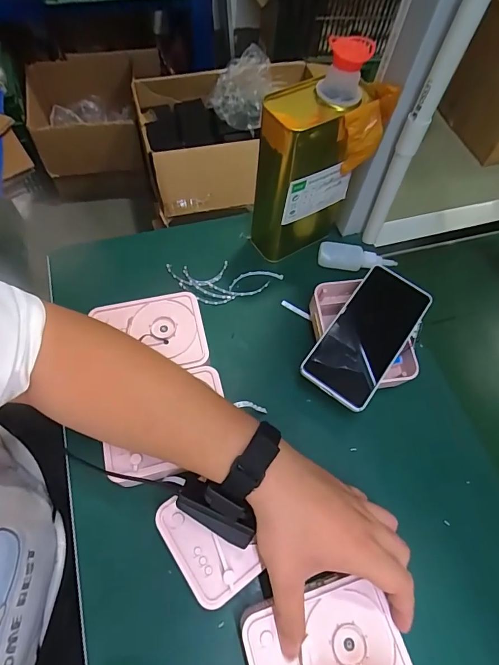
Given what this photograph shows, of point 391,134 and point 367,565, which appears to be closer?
point 367,565

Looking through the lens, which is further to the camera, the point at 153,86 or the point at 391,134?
the point at 153,86

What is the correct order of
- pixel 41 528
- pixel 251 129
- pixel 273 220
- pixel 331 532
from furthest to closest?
pixel 251 129 > pixel 273 220 > pixel 41 528 > pixel 331 532

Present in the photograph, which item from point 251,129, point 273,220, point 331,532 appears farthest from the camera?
point 251,129

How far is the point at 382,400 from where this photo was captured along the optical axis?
1.534 ft

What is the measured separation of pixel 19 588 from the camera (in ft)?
1.152

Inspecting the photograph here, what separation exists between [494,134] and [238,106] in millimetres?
1082

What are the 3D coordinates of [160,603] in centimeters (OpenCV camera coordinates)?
(-8.1, 24.9, 35.5)

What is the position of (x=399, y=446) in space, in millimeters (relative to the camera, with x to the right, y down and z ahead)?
(183, 139, 473)

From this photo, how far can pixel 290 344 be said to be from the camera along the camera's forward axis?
0.492 meters

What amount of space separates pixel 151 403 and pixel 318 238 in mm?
363

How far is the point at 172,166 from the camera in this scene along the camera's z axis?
3.703ft

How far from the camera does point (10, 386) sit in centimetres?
31.3

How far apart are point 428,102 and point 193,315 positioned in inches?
12.51

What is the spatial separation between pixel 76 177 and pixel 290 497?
143.9cm

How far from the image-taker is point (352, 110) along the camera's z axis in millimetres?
381

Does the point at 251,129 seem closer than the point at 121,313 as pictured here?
No

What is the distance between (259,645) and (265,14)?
1.837 metres

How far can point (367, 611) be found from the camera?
1.074ft

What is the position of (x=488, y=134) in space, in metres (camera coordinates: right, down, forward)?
(0.990, -0.818, 1.604)

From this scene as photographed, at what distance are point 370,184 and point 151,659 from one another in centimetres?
54.0

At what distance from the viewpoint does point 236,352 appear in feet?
1.605

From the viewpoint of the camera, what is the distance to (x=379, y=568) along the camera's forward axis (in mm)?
302
